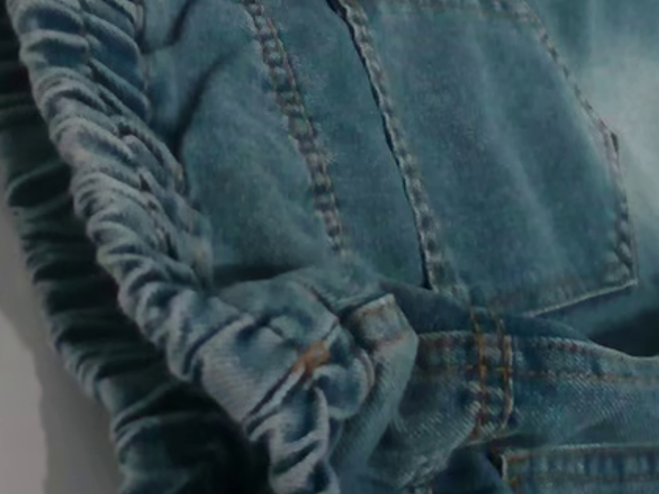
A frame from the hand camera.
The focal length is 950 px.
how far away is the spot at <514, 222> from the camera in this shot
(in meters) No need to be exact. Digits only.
0.31

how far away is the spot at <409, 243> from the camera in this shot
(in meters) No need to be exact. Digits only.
0.28

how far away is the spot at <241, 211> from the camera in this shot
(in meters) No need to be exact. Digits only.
0.23

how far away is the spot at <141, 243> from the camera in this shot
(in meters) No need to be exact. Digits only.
0.20

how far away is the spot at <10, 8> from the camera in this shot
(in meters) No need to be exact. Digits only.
0.21

